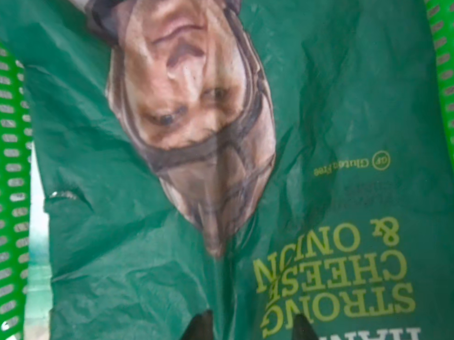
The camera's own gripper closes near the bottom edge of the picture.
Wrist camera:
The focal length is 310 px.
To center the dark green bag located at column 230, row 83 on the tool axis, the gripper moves 1.0 cm to the left and 5.5 cm up.
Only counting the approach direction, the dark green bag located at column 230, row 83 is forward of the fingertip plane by 6.1 cm.
